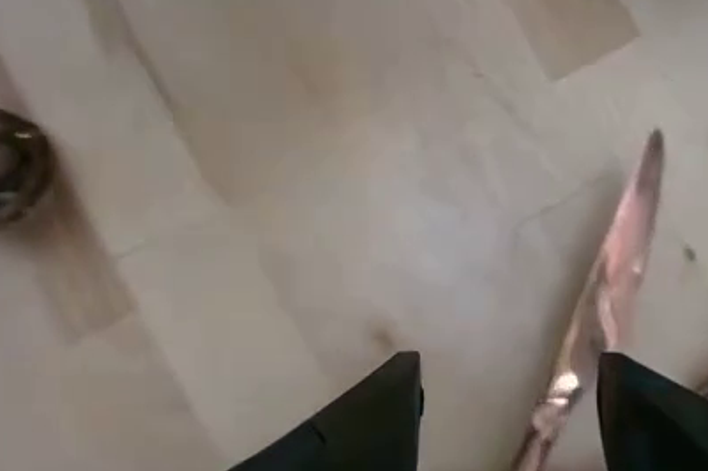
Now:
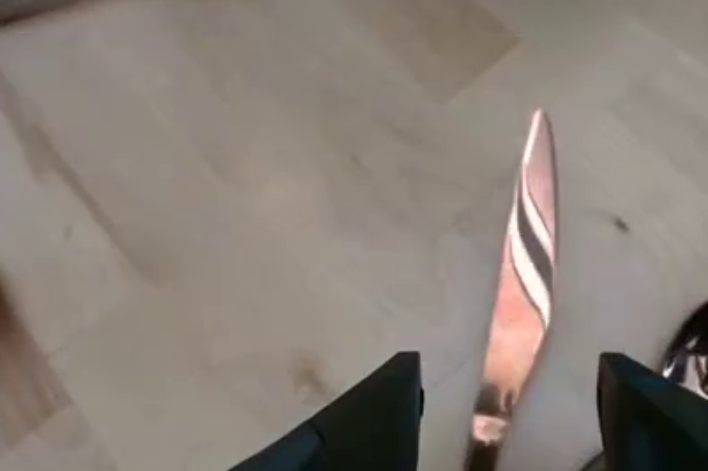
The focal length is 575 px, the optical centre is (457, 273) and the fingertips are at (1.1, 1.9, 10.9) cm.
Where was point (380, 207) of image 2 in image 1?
[470, 181]
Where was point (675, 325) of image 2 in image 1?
out of view
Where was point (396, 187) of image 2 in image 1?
[490, 164]
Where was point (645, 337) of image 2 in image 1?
[686, 362]
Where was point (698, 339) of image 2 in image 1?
out of view
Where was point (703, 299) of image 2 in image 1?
out of view
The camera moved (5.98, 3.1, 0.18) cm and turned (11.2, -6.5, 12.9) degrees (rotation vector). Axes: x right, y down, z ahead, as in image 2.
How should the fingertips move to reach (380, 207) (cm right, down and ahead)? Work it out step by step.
Match in image 1: (470, 181)
Lens distortion: small
With the camera's turn undone = (470, 181) rotated by (-11.2, 6.5, -12.9) degrees = (527, 285)
Parallax in x = 527 - 380 = 147 px
Pixels from centre = 527 - 457 = 70 px
Depth = (focal length × move right - pixels from centre × move ahead) / parallax = (575 × 5.98 - 70 × 0.18) / 147 = (3438.5 - 12.6) / 147 = 3425.9 / 147 = 23.3 cm
Right of the camera = (x - centre x) × depth / focal length = (380 - 457) × 23.3 / 575 = -3.1 cm
Down from the camera = (y - centre y) × depth / focal length = (207 - 273) × 23.3 / 575 = -2.7 cm
From the fingertips = (right, down, depth) - fingertips = (-3.1, -2.7, 23.3) - (1.1, 1.9, 10.9) = (-4.2, -4.6, 12.4) cm
Between the fingers? no
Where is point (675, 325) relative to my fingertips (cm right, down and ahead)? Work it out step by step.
Match in image 1: out of view, so can't triangulate
Estimated depth ≈ 20.7 cm
Right of the camera = (x - centre x) × depth / focal length = (675 - 457) × 20.7 / 575 = 7.8 cm
Down from the camera = (y - centre y) × depth / focal length = (325 - 273) × 20.7 / 575 = 1.9 cm
From the fingertips = (right, down, depth) - fingertips = (7.8, 1.9, 20.7) - (1.1, 1.9, 10.9) = (6.7, 0.0, 9.8) cm
Between the fingers? no
